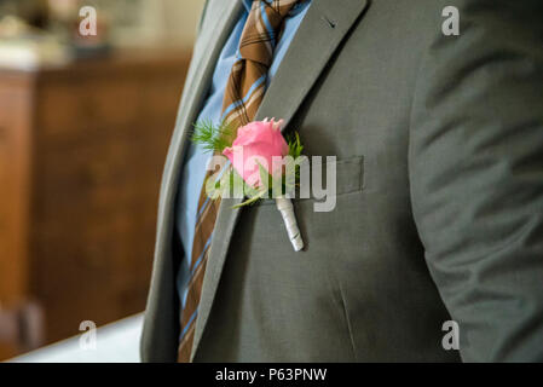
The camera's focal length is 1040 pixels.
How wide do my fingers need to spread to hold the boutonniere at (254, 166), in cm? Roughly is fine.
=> roughly 7 centimeters
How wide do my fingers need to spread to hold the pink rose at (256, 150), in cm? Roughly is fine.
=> roughly 5 centimeters
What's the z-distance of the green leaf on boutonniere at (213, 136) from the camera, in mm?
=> roughly 748 millimeters
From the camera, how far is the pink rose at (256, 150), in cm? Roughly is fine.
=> roughly 70 centimeters
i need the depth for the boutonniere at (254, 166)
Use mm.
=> roughly 704 millimeters
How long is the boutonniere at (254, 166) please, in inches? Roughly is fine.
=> roughly 4 inches
